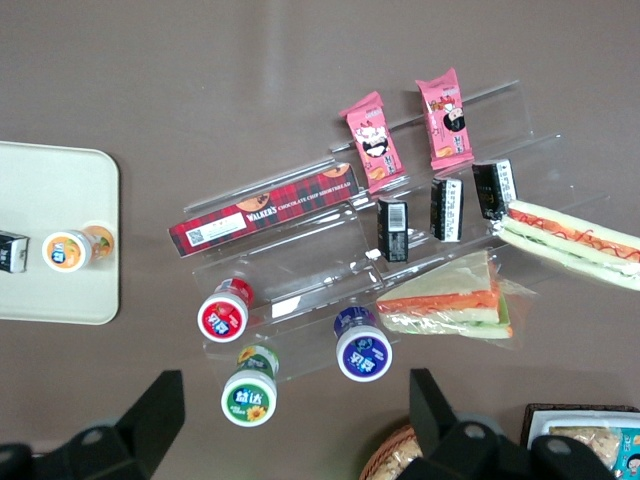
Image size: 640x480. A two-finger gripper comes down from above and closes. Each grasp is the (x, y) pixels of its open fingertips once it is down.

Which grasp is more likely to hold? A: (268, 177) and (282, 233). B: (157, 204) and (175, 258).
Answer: A

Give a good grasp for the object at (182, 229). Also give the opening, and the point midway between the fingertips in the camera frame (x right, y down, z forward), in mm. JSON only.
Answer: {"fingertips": [[257, 184], [275, 231]], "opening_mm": 65, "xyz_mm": [-75, -42, 502]}

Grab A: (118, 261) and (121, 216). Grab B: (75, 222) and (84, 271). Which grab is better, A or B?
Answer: B

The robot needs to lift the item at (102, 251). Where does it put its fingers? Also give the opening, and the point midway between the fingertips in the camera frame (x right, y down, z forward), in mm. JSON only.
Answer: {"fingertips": [[67, 222], [89, 272]], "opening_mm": 74, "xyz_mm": [-338, 10, 525]}

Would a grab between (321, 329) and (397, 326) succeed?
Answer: Yes

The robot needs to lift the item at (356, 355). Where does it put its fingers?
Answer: [[327, 354], [394, 332]]

